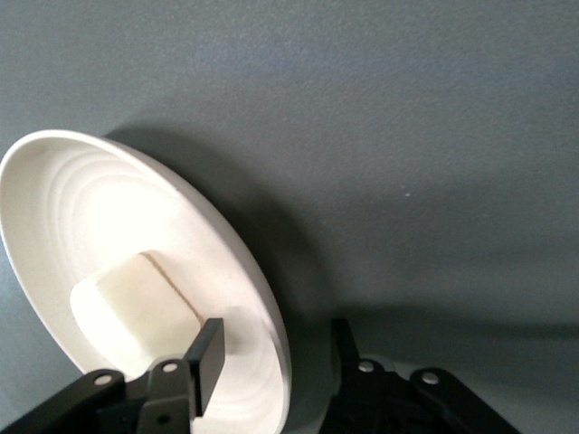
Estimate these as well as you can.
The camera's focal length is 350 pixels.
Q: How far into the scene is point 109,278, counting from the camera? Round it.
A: 17 cm
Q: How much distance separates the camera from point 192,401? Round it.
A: 11 cm
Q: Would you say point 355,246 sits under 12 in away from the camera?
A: yes
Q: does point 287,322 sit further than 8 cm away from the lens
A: yes
